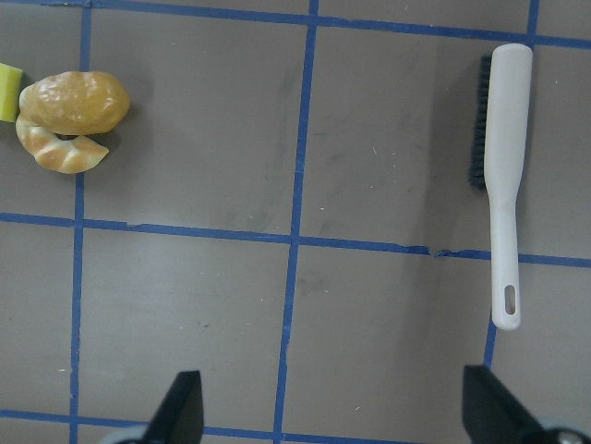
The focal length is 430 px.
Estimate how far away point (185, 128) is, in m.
0.467
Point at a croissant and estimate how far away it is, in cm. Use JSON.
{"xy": [78, 104], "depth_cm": 41.4}
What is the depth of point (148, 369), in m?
0.501
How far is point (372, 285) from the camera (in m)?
0.487
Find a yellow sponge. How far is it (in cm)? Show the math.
Location: (11, 74)
Endpoints: (11, 67), (11, 121)
Size in the image = 121 − 67 = 54 px
True size ≈ 5.5 cm
Distance = focal length × true size / size in the image = 430 × 5.5 / 54 = 43.8 cm
